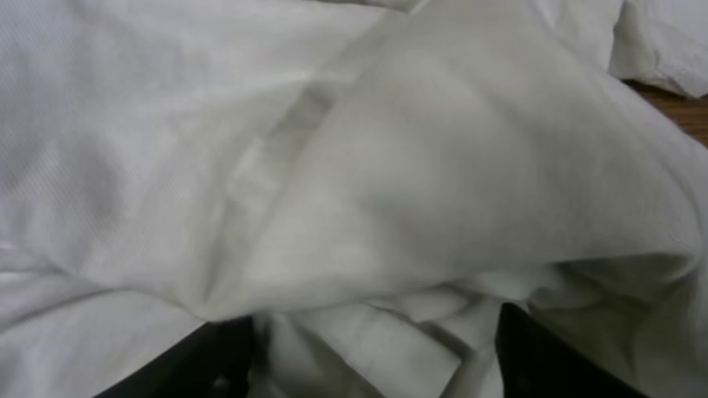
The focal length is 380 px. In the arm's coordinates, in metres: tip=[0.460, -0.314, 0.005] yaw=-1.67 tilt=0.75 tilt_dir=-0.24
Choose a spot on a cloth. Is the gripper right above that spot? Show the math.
Cloth: pixel (349, 168)
Where the gripper would land: (373, 322)
Error right in the picture ~ -0.009 m
Error up in the picture ~ 0.030 m
Picture right, in the arm's axes = (cos(yaw), sin(yaw)) = (cos(-1.67), sin(-1.67)) = (-0.099, -0.995)
Picture up, in the arm's axes = (-sin(yaw), cos(yaw)) = (0.995, -0.099)
Move = error right * picture right + error up * picture up = -0.009 * (-0.099, -0.995) + 0.030 * (0.995, -0.099) = (0.031, 0.006) m
New position = tip + move = (0.460, -0.314) + (0.031, 0.006) = (0.491, -0.308) m
Distance to move = sqrt(0.031**2 + 0.006**2) = 0.032 m
Lined up (within 0.02 m)? 0.032 >= 0.02, so no
